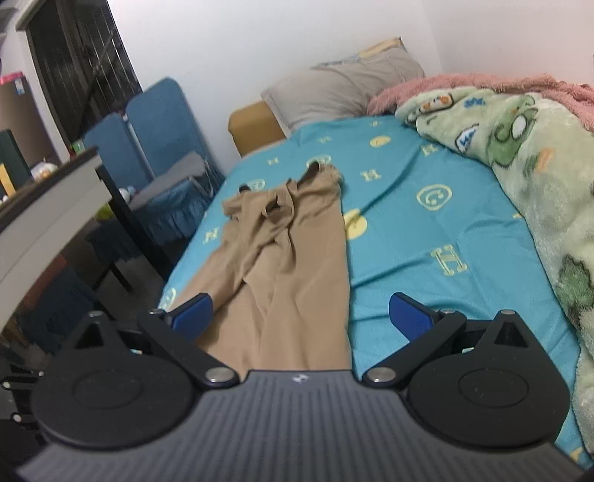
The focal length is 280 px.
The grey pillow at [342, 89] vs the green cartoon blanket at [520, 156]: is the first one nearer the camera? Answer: No
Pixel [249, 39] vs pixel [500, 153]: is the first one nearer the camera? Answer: No
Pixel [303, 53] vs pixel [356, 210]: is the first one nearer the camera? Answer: No
